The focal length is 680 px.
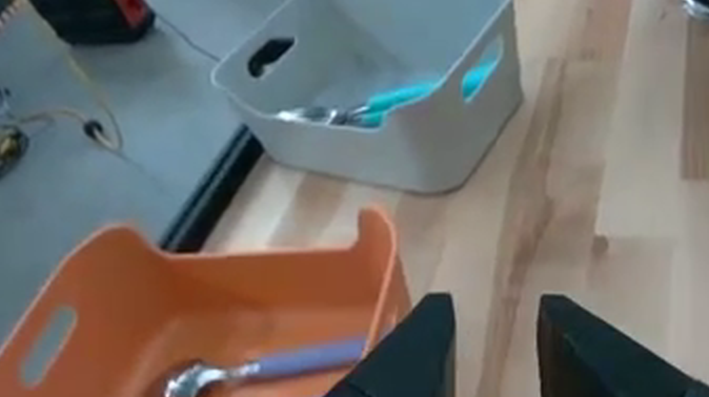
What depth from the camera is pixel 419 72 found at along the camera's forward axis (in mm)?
541

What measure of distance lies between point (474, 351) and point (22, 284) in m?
2.031

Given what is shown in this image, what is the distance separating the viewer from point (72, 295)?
397 millimetres

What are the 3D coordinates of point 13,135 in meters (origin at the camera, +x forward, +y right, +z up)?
(2.764, -1.289, 0.240)

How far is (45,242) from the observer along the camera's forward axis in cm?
221.3

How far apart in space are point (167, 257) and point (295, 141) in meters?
0.124

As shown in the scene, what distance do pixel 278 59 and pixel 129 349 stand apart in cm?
24.1

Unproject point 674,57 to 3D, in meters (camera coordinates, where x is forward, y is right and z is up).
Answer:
(0.457, 0.225, 0.099)

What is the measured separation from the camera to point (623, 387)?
7.0 centimetres

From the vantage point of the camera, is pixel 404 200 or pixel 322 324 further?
pixel 404 200

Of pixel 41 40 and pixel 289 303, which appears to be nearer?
pixel 289 303

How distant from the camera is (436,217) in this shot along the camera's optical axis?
0.432 meters

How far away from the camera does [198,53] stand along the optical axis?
2.833 m

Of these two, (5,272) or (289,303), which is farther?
(5,272)

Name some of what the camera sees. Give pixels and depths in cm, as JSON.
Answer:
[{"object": "grey bin", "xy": [388, 82], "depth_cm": 55.5}, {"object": "orange bin", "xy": [156, 347], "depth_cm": 42.8}]

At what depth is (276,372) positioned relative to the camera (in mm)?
378

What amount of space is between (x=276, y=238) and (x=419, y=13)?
19.6cm

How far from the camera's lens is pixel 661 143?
40.4 cm
